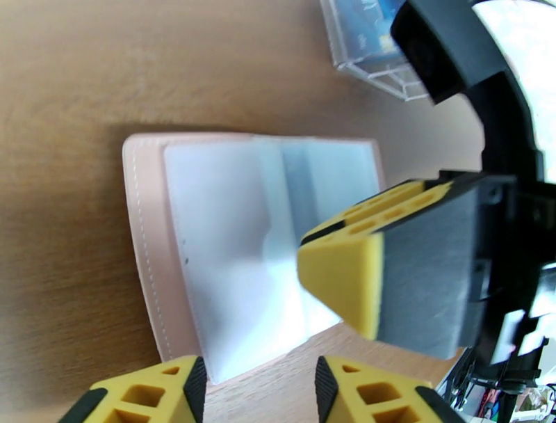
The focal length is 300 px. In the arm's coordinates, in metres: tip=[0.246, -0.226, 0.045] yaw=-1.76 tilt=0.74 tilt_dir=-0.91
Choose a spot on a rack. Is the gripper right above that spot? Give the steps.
Rack: pixel (389, 73)
Spot straight below the gripper: (227, 332)
Gap right in the image: about 0.110 m
Gap up in the image: about 0.153 m
Image right, in the arm's axes = (cos(yaw), sin(yaw)) = (cos(-1.76), sin(-1.76)) = (-0.188, -0.982)
Image up, in the arm's axes = (-sin(yaw), cos(yaw)) = (0.982, -0.188)
Move = gap right * image right + gap up * image up = 0.110 * (-0.188, -0.982) + 0.153 * (0.982, -0.188) = (0.130, -0.137) m
New position = tip + move = (0.246, -0.226) + (0.130, -0.137) = (0.376, -0.363) m
Length of the move = sqrt(0.130^2 + (-0.137)^2) = 0.189 m
Lined up (within 0.02 m)? 0.189 >= 0.02, so no
